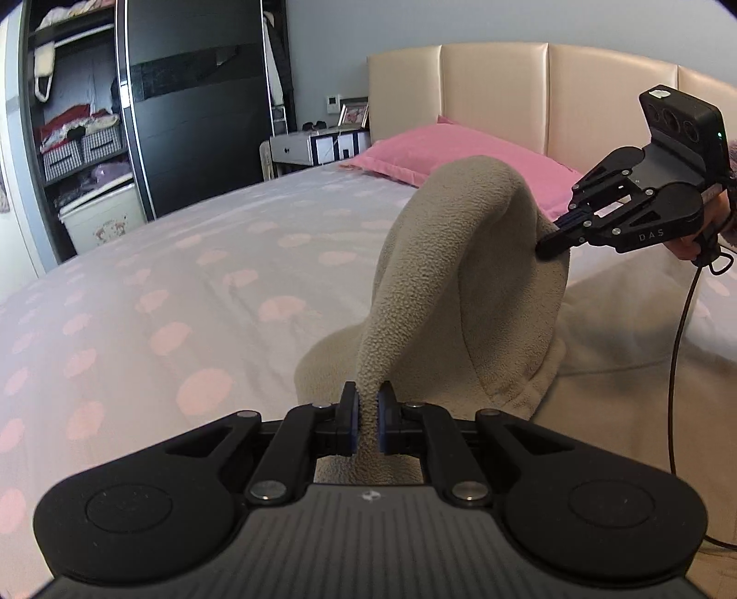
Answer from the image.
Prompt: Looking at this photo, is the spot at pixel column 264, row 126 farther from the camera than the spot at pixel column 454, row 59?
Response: Yes

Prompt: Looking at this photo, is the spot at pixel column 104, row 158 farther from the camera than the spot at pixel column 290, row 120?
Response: No

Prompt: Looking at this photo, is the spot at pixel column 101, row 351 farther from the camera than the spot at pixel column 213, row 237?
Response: No

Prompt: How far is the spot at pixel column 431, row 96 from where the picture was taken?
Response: About 1.26 meters

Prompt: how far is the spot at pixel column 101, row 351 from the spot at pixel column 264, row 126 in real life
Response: About 2.10 meters

